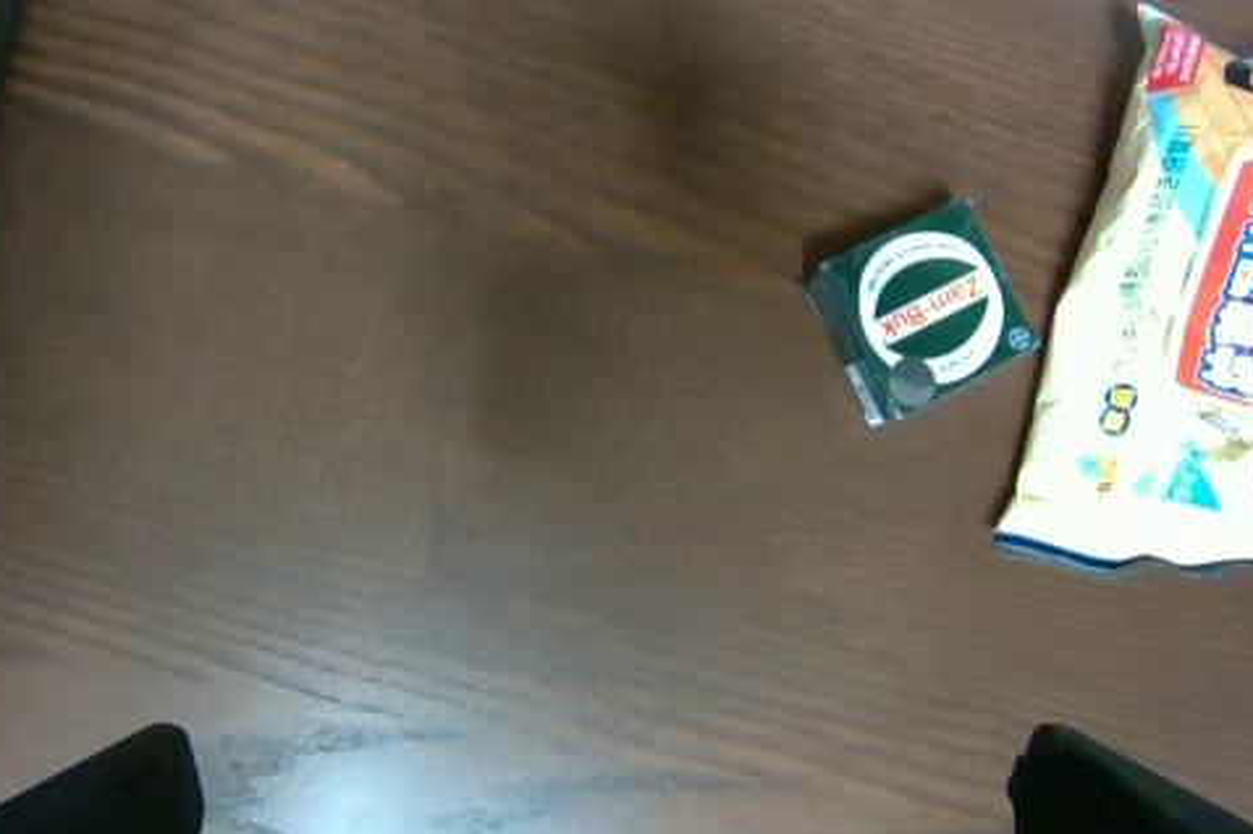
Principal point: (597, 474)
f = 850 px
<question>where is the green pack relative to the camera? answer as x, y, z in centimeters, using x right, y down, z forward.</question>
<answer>11.4, -6.1, 30.4</answer>
